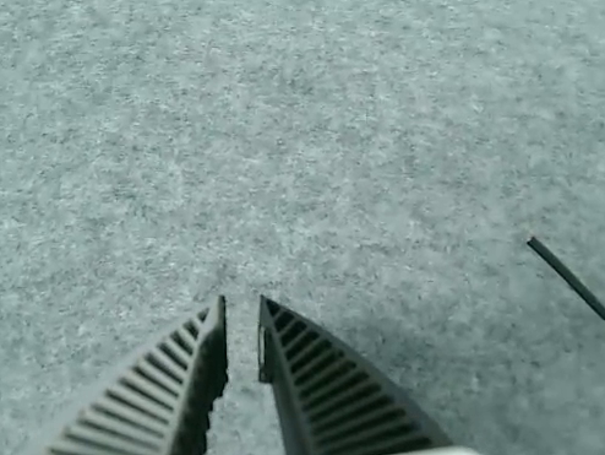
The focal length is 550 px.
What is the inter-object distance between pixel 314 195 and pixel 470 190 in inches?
2.47

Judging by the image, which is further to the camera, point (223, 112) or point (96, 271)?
point (223, 112)

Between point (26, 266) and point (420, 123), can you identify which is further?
point (420, 123)

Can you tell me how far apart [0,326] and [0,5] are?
0.570 feet

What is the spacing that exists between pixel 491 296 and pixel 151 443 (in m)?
0.152

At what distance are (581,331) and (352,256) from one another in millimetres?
83

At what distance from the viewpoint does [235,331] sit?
19.9cm

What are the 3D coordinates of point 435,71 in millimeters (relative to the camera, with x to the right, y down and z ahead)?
(60, -70, 252)

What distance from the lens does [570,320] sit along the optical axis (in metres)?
0.198

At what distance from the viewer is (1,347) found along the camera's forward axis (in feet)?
0.655

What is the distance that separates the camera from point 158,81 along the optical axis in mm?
255

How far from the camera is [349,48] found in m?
0.261

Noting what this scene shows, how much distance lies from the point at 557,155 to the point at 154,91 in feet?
0.580

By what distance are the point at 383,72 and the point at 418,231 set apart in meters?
0.081

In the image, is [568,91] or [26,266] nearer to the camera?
[26,266]

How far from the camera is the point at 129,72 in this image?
258 mm

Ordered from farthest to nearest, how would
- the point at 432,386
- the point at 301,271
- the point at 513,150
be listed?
1. the point at 513,150
2. the point at 301,271
3. the point at 432,386

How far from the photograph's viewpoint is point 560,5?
268 mm

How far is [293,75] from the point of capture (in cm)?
25.5

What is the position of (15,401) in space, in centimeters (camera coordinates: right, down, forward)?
(-10.0, 6.0, 19.1)

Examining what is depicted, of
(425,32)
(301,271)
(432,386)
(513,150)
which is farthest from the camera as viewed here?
(425,32)

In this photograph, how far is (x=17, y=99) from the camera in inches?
9.90

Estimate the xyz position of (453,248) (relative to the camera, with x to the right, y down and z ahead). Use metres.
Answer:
(0.057, 0.008, 0.212)
